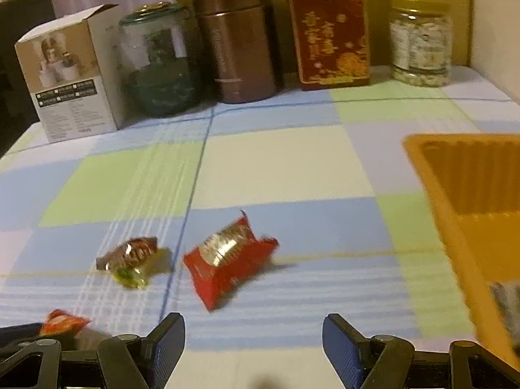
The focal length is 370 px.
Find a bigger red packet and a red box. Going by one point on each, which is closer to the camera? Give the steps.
Bigger red packet: pixel (227, 266), depth ≈ 25.1 cm
Red box: pixel (330, 33), depth ≈ 45.0 cm
Comparison: 25.1 < 45.0
Answer: bigger red packet
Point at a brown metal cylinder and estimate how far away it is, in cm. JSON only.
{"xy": [239, 35], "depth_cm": 45.4}
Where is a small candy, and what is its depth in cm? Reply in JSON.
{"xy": [133, 261], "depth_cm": 27.9}
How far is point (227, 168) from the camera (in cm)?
39.0
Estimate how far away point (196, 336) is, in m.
0.237
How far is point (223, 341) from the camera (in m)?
0.231
